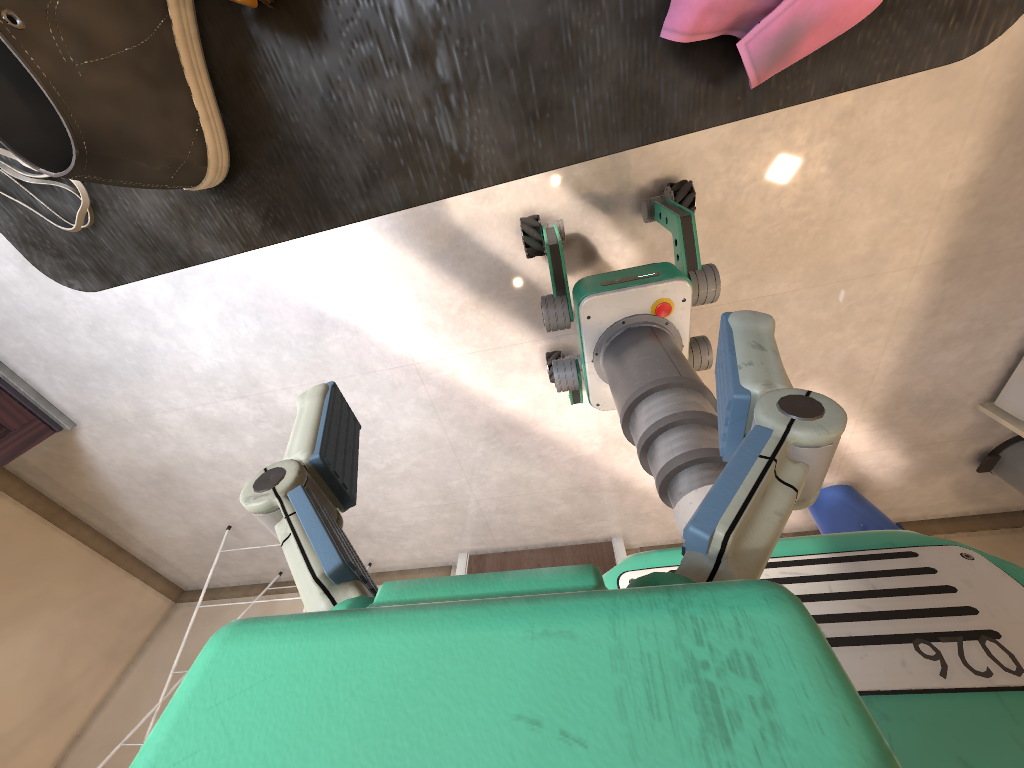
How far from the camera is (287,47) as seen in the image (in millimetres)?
312

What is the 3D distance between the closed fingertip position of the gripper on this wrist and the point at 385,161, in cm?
34.0

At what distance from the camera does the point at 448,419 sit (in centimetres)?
149.5

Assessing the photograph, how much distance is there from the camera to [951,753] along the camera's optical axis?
222 mm

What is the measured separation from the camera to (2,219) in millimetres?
403

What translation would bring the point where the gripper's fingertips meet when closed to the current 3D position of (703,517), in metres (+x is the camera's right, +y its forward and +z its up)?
(0.029, -0.066, -0.025)

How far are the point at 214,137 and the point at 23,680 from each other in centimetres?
293.7

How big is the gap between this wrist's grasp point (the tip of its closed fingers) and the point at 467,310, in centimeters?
112.8

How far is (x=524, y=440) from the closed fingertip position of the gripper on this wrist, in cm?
144.1

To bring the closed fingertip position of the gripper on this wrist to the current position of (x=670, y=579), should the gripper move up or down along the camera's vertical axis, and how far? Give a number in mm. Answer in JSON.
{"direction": "down", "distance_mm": 31}

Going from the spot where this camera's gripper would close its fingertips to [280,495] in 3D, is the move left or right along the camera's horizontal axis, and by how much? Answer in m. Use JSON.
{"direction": "left", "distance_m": 0.057}

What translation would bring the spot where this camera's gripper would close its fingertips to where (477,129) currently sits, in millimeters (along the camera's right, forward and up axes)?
(-35, 214, 234)

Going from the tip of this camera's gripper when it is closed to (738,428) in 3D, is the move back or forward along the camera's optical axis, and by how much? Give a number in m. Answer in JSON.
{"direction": "back", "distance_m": 0.041}

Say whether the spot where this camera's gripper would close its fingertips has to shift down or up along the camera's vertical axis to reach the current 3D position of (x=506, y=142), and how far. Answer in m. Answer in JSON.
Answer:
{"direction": "up", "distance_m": 0.225}

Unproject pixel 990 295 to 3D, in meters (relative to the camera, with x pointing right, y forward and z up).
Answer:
(1.472, 1.129, 0.272)

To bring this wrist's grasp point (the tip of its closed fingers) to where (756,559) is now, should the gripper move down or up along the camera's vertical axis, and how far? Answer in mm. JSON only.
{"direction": "down", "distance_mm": 31}

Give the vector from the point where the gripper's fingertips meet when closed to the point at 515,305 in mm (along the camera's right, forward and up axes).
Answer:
(9, 1076, 255)

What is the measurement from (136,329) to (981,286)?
2.770m

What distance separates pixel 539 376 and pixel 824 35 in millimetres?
1119

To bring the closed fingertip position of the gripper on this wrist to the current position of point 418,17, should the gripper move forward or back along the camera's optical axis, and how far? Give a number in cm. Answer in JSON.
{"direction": "forward", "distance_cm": 17.2}
